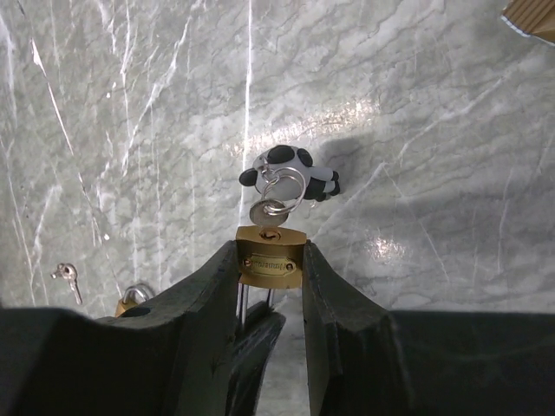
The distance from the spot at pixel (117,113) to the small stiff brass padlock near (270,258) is 186 millimetres.
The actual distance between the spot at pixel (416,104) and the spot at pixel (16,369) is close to 168 millimetres.
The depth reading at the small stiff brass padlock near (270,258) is 148 millimetres.
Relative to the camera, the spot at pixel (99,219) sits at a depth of 298 millimetres.
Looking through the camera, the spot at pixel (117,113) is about 255 millimetres away.
